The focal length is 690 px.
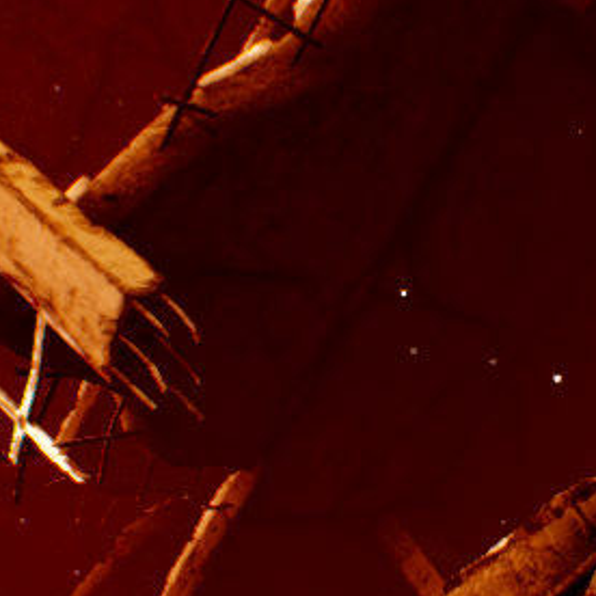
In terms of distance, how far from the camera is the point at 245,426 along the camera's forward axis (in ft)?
18.0

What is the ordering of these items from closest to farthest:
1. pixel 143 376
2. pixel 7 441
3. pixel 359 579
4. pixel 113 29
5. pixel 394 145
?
pixel 143 376 → pixel 394 145 → pixel 359 579 → pixel 113 29 → pixel 7 441

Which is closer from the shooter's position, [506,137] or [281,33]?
[506,137]

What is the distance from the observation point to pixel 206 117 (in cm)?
367

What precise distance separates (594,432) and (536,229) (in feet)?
14.4

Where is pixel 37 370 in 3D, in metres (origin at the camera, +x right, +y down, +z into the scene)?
(-1.07, 0.33, 3.25)

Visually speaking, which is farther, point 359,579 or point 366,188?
point 359,579

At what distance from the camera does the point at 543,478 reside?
9029 mm

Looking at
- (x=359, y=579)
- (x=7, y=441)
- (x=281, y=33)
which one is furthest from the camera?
(x=7, y=441)

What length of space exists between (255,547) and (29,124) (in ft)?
20.6

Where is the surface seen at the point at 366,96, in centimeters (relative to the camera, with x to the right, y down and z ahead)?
(43, -115, 413)

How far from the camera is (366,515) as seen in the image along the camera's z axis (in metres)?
7.44

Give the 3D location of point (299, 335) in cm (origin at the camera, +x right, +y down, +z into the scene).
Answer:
(5, 30, 527)

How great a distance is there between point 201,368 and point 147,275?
6.55 feet

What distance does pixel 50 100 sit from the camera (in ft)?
32.5

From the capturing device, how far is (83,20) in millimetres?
9559

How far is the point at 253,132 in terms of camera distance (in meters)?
3.76

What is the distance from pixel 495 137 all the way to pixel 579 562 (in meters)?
4.23

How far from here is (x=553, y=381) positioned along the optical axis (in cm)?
775

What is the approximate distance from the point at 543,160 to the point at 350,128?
2.31m

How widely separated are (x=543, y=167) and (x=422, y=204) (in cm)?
126

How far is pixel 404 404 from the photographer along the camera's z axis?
6481mm

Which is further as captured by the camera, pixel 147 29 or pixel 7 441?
pixel 7 441
